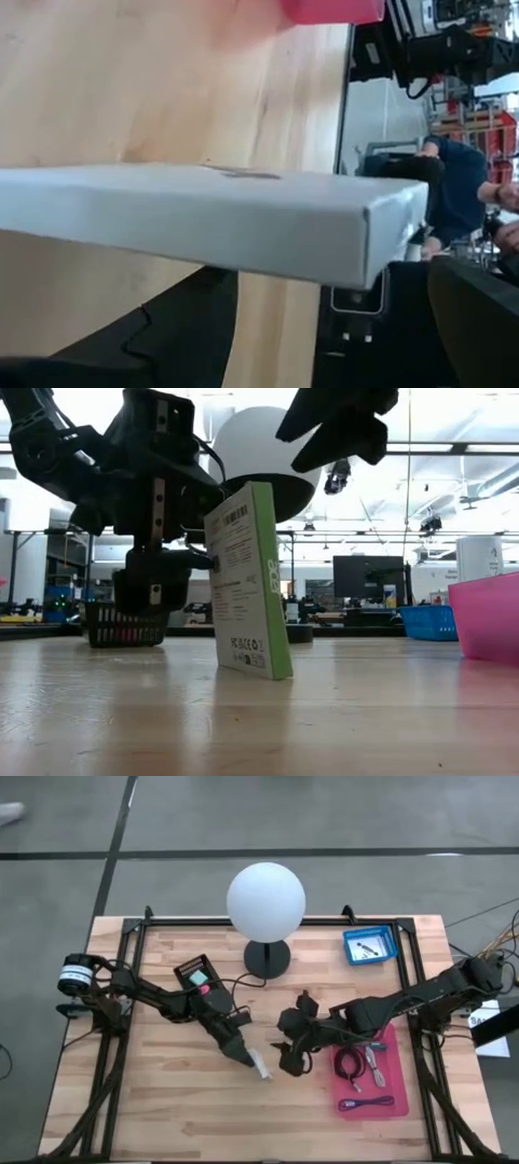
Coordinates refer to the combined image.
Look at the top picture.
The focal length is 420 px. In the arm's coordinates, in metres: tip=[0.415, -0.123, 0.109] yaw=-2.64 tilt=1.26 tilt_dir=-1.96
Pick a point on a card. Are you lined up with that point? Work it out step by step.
Card: at (193, 222)
Where the gripper would land if lowered straight down: (63, 285)
Error right in the picture ≈ -0.037 m (measured parallel to the ground, though from here the point appears right of the landing spot)
Error up in the picture ≈ 0.007 m
Picture right, in the arm's axes = (cos(yaw), sin(yaw)) = (cos(-2.64), sin(-2.64)) = (-0.877, -0.481)
Picture up, in the arm's axes = (-sin(yaw), cos(yaw)) = (0.481, -0.877)
Move = error right × picture right + error up × picture up = -0.037 × (-0.877, -0.481) + 0.007 × (0.481, -0.877) = (0.036, 0.012) m
Goal = tip + move = (0.415, -0.123) + (0.036, 0.012) = (0.451, -0.111) m
Length of the move = √(0.036² + 0.012²) = 0.038 m
Lined up (within 0.02 m)? 0.038 ≥ 0.02, so no
